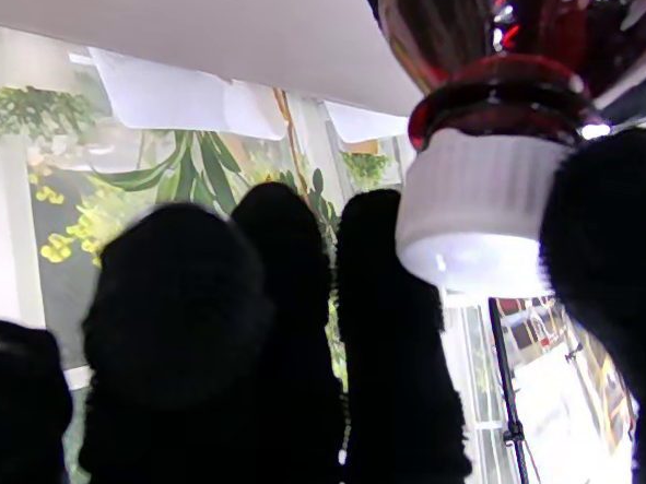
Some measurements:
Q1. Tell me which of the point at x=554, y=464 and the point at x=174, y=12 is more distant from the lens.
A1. The point at x=554, y=464 is more distant.

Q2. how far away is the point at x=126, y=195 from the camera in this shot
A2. It's roughly 557 mm from the lens.

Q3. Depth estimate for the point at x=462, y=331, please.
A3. Somewhere near 1128 mm.

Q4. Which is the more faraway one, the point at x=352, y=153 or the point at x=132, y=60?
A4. The point at x=352, y=153 is the more distant one.

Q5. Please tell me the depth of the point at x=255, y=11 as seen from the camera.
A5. 535 mm.

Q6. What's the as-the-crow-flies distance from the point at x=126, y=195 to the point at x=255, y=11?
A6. They're about 203 mm apart.

